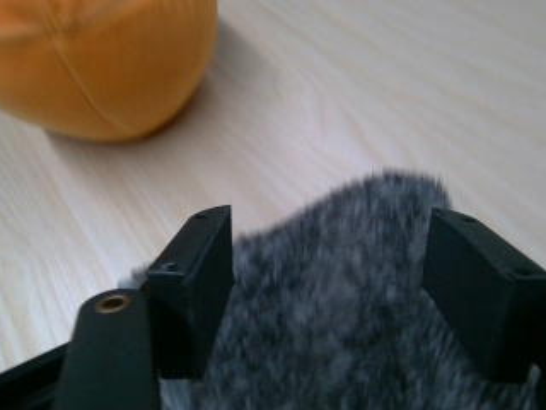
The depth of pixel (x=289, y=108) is 9.0 inches.
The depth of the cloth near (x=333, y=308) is 5.3 inches.
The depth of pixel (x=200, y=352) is 2.9 inches.
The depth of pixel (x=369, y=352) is 4.6 inches.
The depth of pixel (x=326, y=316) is 5.2 inches.
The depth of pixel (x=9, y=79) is 6.4 inches.
